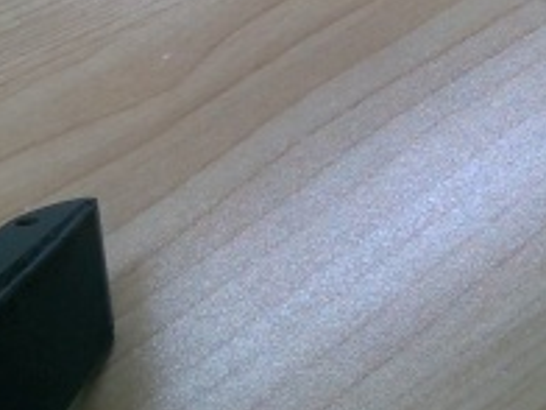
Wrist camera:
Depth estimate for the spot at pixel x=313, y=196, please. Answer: 0.108 metres
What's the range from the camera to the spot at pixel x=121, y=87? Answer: 0.122 metres
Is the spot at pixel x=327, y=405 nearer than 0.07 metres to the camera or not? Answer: No
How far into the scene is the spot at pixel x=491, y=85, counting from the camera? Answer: 0.114 metres
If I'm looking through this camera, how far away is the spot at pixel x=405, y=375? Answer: 0.094 metres
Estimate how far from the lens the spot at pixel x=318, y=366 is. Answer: 0.096 metres
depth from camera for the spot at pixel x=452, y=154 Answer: 0.109 metres
